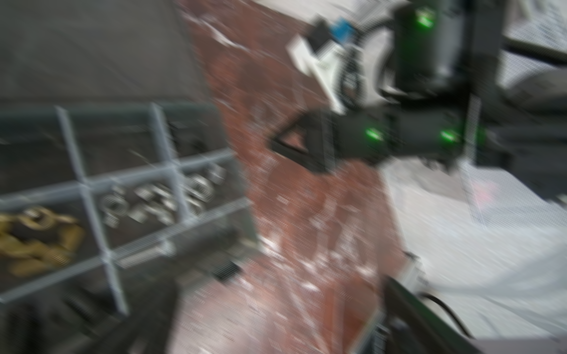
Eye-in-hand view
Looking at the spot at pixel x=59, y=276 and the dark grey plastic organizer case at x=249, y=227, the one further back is the dark grey plastic organizer case at x=249, y=227.
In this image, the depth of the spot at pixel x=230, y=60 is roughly 0.358m.
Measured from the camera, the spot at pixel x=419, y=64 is 0.154m away.
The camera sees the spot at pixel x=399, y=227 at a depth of 0.668m.
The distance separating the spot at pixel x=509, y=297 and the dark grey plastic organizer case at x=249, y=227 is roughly 0.709m.
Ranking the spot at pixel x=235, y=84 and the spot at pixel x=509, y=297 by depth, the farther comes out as the spot at pixel x=509, y=297.
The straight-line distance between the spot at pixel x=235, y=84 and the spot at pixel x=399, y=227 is 0.654m.
